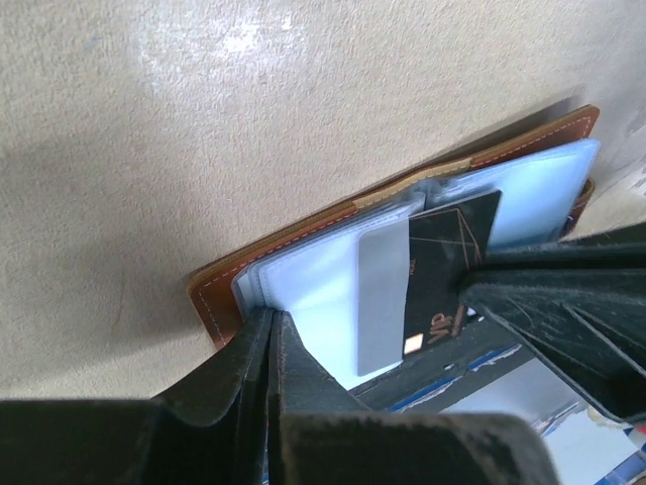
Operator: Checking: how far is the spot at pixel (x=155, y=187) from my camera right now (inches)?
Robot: 3.9 inches
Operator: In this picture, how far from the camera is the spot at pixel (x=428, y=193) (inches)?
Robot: 5.6 inches
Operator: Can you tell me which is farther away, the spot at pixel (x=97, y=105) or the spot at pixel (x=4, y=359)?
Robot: The spot at pixel (x=4, y=359)
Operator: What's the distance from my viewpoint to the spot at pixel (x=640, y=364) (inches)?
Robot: 6.3 inches
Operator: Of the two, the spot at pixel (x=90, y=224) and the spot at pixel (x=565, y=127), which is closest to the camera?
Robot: The spot at pixel (x=90, y=224)
